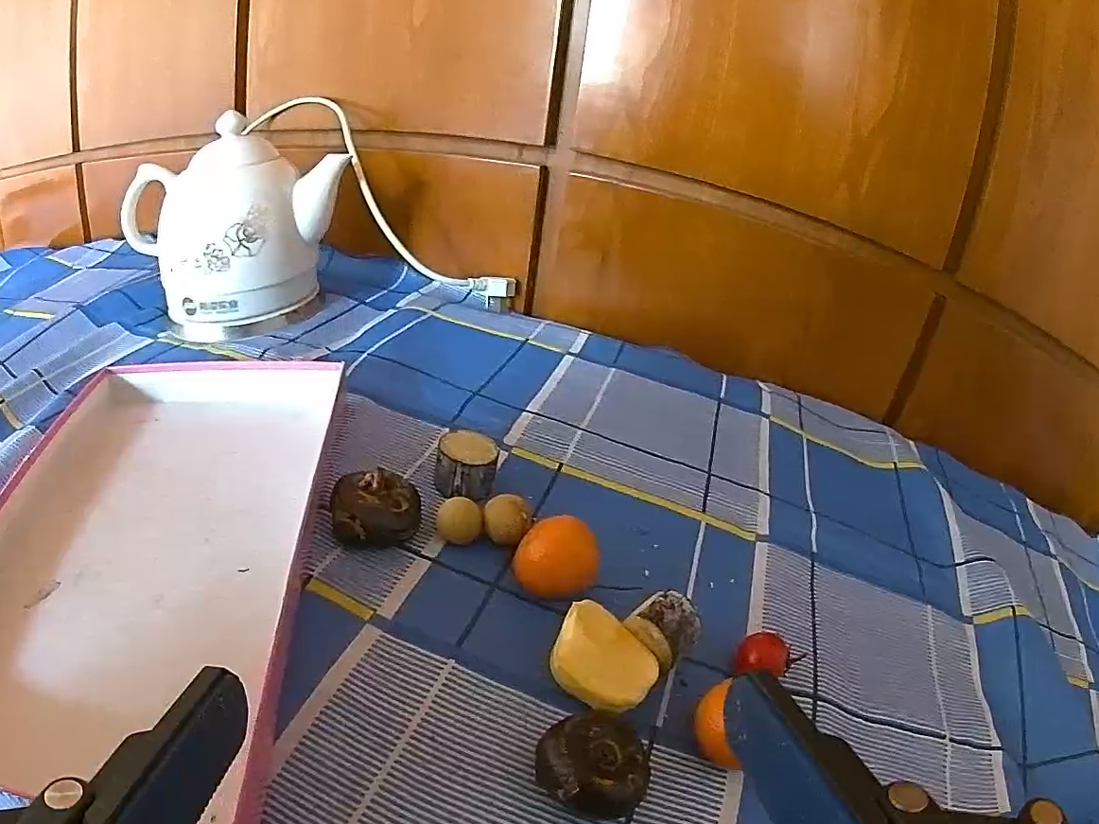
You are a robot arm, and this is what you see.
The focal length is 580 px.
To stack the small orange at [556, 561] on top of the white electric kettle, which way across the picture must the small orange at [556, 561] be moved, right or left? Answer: left
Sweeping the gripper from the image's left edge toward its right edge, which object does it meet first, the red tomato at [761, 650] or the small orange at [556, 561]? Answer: the small orange
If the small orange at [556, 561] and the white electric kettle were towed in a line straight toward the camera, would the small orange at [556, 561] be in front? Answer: yes
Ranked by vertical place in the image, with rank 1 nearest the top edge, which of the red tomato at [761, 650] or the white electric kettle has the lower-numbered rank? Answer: the white electric kettle
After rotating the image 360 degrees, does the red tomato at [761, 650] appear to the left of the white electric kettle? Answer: no
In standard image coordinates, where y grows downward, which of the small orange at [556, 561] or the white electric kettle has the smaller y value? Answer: the white electric kettle
